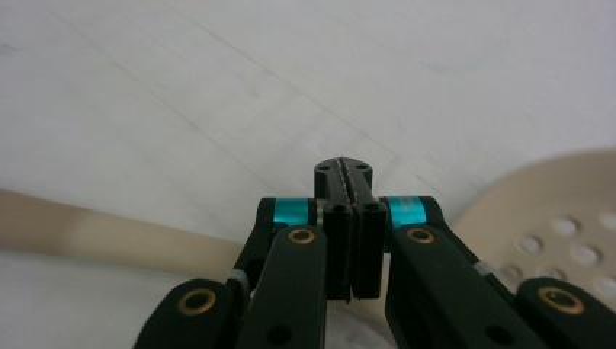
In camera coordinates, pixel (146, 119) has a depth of 14.2 centimeters.
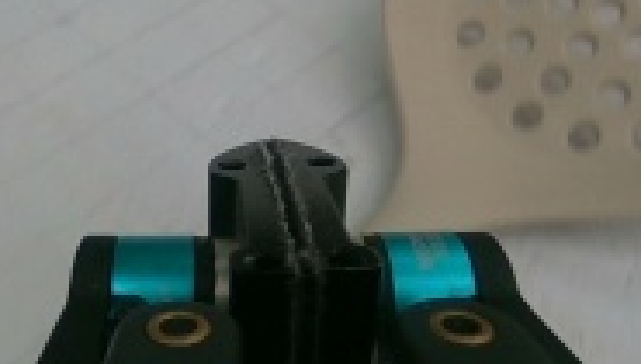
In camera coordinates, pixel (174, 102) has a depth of 18.7 centimeters.
